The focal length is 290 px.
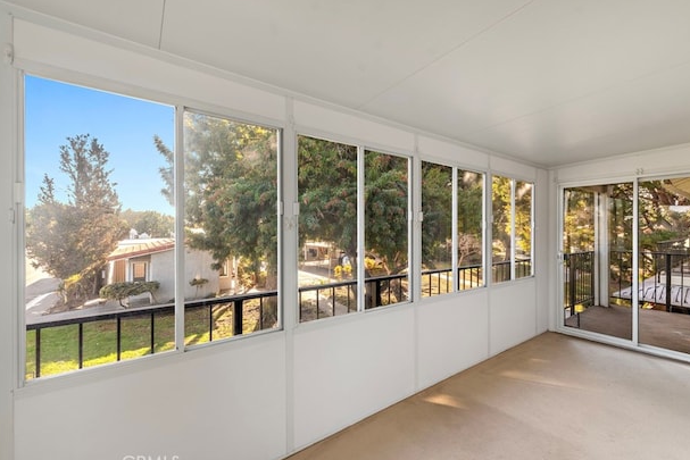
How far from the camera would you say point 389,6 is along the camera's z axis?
1.17 meters

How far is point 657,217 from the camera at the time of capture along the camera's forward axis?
3.52m

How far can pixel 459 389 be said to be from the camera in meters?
2.69

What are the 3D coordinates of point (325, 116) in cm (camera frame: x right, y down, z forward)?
(-14, -82, 210)

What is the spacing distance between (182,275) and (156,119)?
0.84 m

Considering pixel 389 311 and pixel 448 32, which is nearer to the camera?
pixel 448 32

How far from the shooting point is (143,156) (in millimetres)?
1500

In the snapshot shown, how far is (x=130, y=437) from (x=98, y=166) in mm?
1314

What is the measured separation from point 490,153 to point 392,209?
1.69 meters

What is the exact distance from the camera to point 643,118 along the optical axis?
7.86 feet

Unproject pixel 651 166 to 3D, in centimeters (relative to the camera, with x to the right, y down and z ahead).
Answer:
(354, -74, 342)

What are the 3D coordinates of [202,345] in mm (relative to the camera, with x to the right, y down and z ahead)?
(-795, 647, 1627)

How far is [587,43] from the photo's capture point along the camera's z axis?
1.42 metres

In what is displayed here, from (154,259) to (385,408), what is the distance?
2.06 metres

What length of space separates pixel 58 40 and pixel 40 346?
1349mm

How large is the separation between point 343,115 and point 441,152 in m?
1.19

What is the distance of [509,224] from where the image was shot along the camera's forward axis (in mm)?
3749

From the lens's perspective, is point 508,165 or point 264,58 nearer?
point 264,58

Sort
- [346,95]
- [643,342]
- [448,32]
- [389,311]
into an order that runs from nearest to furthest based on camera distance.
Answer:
[448,32]
[346,95]
[389,311]
[643,342]

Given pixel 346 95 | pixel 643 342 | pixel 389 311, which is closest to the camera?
pixel 346 95

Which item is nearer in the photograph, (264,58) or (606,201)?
(264,58)

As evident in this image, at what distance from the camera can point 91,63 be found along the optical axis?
4.38ft

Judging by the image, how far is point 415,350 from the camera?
8.59ft
